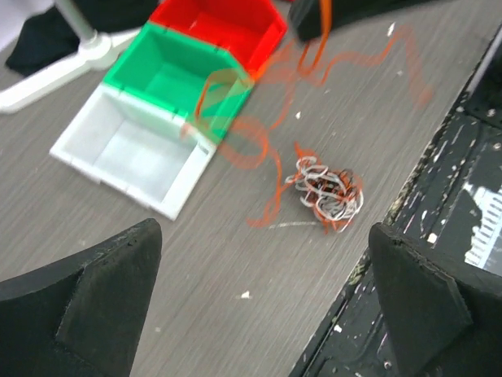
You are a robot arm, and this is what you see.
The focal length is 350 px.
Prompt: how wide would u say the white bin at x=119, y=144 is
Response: 12.0 cm.

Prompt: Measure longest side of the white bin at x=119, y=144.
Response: 18.7 cm.

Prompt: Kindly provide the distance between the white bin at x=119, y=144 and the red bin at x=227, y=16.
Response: 28.5 cm.

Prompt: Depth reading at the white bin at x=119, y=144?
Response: 54.5 cm.

